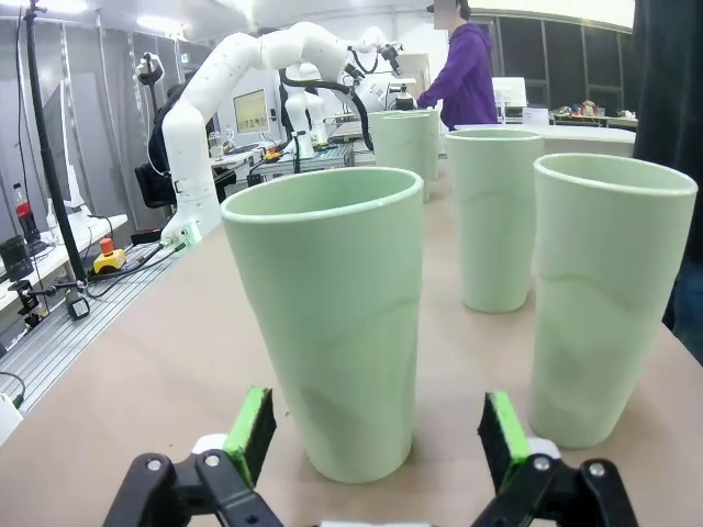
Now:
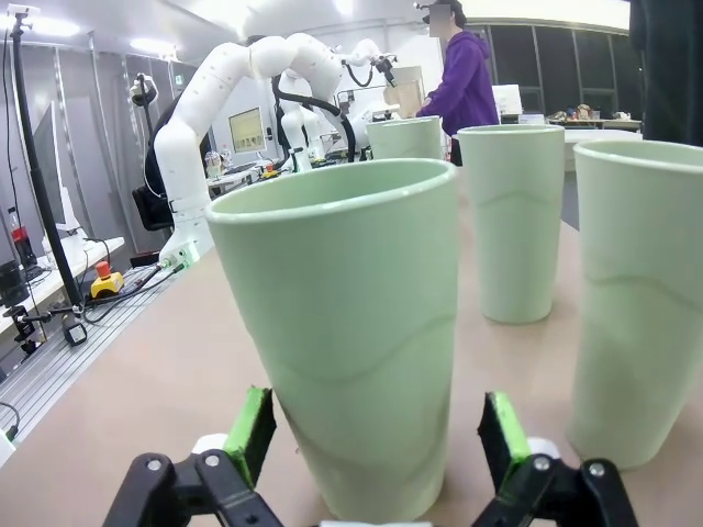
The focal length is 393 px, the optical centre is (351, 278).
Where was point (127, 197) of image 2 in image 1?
[129, 173]
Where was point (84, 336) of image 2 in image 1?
[86, 310]
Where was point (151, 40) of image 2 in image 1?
[158, 18]
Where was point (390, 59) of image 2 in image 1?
[396, 48]
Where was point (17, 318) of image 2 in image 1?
[21, 292]
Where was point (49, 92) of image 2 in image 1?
[55, 68]
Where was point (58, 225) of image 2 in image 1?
[65, 202]
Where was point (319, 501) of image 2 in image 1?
[304, 455]
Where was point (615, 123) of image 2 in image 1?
[619, 121]
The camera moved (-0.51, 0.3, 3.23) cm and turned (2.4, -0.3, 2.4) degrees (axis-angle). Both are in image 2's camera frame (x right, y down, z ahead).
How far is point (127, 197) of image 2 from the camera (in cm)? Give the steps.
In image 1: (129, 173)
Lens distortion: too large to triangulate
Depth ≈ 440.9 cm
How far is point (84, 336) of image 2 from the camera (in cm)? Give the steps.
In image 1: (86, 310)
Lens distortion: too large to triangulate
Depth ≈ 74.3 cm
